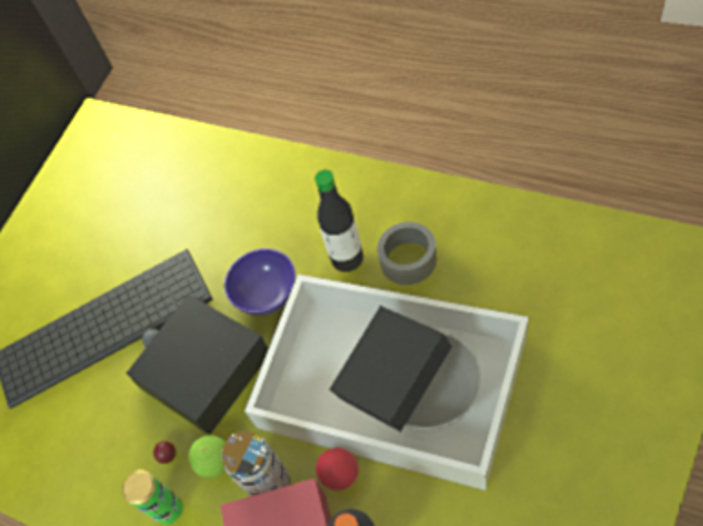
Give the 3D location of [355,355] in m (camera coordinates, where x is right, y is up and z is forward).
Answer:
(0.005, -0.142, 1.196)

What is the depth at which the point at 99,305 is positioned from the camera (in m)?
1.444

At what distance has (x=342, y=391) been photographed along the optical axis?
1.174 m

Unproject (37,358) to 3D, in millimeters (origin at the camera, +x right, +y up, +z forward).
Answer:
(-593, -177, 1405)

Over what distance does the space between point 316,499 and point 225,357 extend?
11.97 inches

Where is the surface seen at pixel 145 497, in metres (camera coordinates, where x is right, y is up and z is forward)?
(-0.305, -0.347, 1.097)

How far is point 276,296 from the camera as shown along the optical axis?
1.406 m

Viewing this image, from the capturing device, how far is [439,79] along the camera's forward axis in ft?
8.604

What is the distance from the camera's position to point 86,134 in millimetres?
1719

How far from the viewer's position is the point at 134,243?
1532 millimetres

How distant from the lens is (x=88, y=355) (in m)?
1.391

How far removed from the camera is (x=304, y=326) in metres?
1.366

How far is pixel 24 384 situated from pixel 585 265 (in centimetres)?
101.2

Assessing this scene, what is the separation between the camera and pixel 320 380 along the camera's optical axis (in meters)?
1.303
